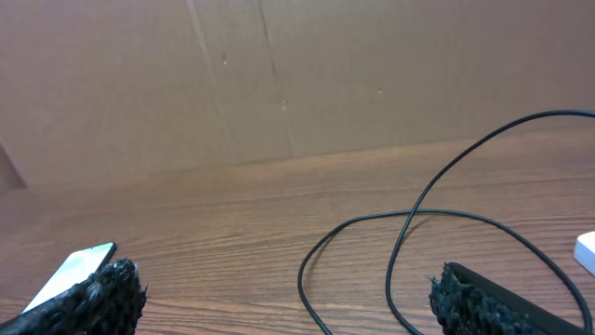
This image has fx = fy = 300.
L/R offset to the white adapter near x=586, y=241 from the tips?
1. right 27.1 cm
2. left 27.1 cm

1.

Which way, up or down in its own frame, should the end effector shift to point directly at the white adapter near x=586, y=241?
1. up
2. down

2.

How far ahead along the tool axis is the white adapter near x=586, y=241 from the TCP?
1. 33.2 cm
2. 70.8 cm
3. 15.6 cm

3.

